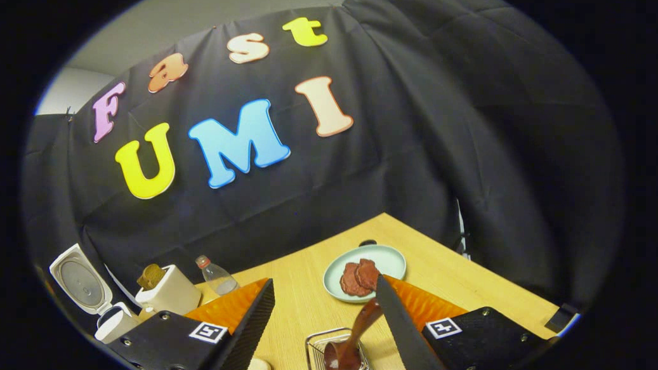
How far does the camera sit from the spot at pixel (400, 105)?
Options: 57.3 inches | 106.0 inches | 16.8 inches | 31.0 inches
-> 31.0 inches
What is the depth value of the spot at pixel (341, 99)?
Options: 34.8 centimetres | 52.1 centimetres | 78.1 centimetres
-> 78.1 centimetres
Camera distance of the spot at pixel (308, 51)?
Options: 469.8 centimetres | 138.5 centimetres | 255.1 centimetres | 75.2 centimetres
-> 75.2 centimetres
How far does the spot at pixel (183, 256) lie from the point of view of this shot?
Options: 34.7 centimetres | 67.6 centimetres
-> 67.6 centimetres
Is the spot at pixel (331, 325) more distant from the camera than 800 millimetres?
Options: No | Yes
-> No
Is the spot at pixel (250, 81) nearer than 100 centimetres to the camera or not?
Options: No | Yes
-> Yes
